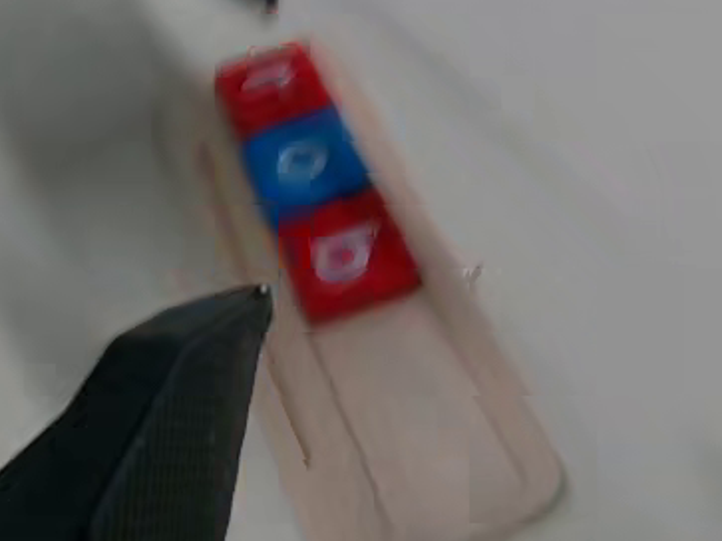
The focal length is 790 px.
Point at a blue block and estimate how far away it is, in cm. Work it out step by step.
Position in the image: (303, 166)
Endpoints: (253, 186), (351, 144)
Span in the image = √((351 - 253)² + (186 - 144)²) = 107 px
True span ≈ 3.1 cm
Depth = focal length · true span / span in the image = 790 · 3.1 / 107 = 22.9 cm
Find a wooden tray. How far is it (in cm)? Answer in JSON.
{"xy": [410, 446], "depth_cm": 19.7}
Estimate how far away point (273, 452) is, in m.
0.197
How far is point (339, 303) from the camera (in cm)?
20.9
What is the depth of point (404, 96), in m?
0.269
